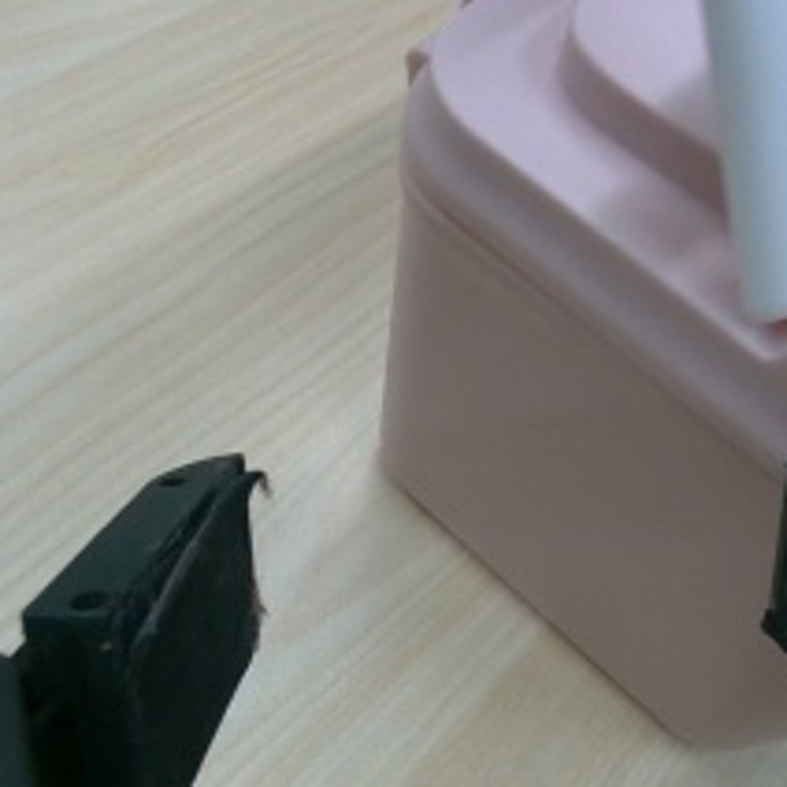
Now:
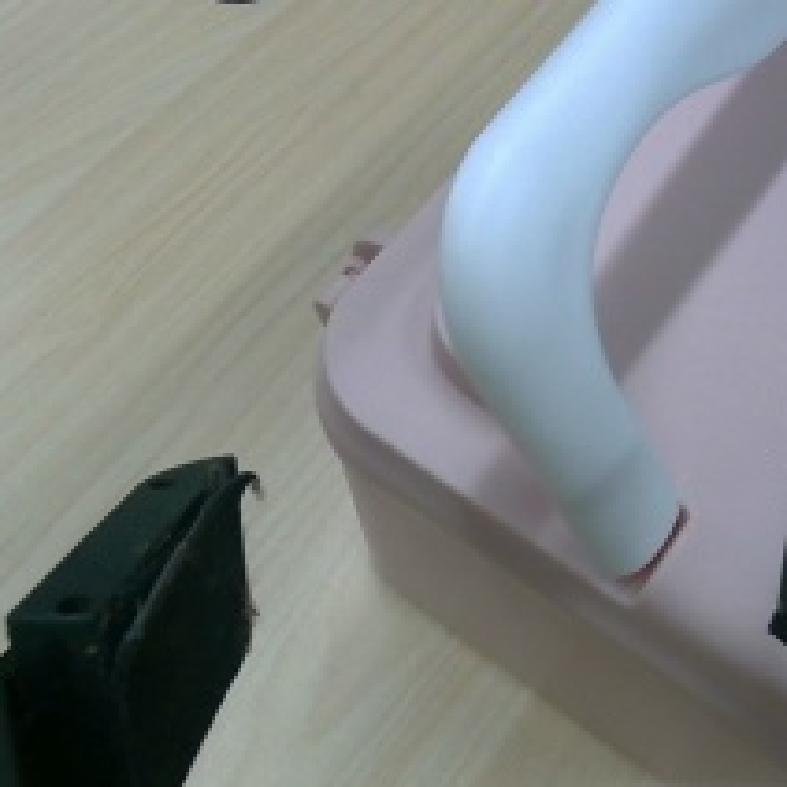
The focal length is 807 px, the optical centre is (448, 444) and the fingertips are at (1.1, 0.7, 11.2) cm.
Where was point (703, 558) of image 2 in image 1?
out of view
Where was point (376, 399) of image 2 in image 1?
[495, 111]
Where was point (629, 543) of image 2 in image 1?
out of view
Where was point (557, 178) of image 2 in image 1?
out of view
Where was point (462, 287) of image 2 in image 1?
out of view
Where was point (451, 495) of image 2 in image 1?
[569, 221]
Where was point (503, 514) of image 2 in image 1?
[630, 247]
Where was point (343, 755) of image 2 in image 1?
[317, 663]
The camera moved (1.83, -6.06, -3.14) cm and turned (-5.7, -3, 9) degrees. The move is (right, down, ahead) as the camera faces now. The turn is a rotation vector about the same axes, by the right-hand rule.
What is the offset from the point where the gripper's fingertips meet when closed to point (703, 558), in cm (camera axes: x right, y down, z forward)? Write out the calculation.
Match in image 1: out of view, so can't triangulate
Depth ≈ 14.0 cm
Right of the camera = (x - centre x) × depth / focal length = (703 - 448) × 14.0 / 807 = 4.4 cm
Down from the camera = (y - centre y) × depth / focal length = (558 - 444) × 14.0 / 807 = 2.0 cm
From the fingertips = (right, down, depth) - fingertips = (4.4, 2.0, 14.0) - (1.1, 0.7, 11.2) = (3.3, 1.3, 2.8) cm
Is that point where the fingertips would close? no
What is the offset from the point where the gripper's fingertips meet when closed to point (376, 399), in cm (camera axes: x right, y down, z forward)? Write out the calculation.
Match in image 1: (495, 111)
Lens distortion: small
Without the rotation = (495, 111) rotated by (5.7, 3, -9) degrees = (479, 5)
Disparity in y = 5 - 399 = -394 px
Pixels from centre = 5 - 444 = -439 px
Depth = (focal length × move down - pixels from centre × move ahead) / disparity = (807 × (-6.06) - (-439) × (-3.14)) / (-394) = (-4890.42 - 1378.46) / (-394) = -6268.88 / (-394) = 15.9 cm
Right of the camera = (x - centre x) × depth / focal length = (376 - 448) × 15.9 / 807 = -1.4 cm
Down from the camera = (y - centre y) × depth / focal length = (399 - 444) × 15.9 / 807 = -0.9 cm
From the fingertips = (right, down, depth) - fingertips = (-1.4, -0.9, 15.9) - (1.1, 0.7, 11.2) = (-2.5, -1.6, 4.7) cm
Is that point where the fingertips would close? no
